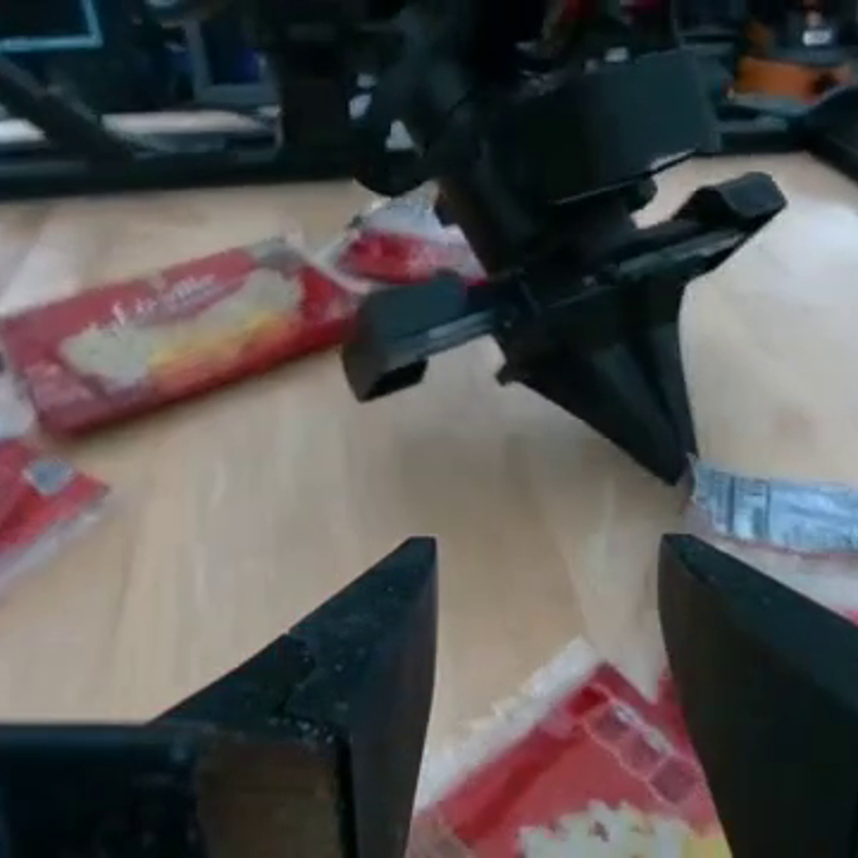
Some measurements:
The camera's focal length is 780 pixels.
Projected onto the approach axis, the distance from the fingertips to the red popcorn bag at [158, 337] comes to 23.0 cm.
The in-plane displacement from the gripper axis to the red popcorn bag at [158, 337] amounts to 14.6 cm to the left and 2.2 cm down.
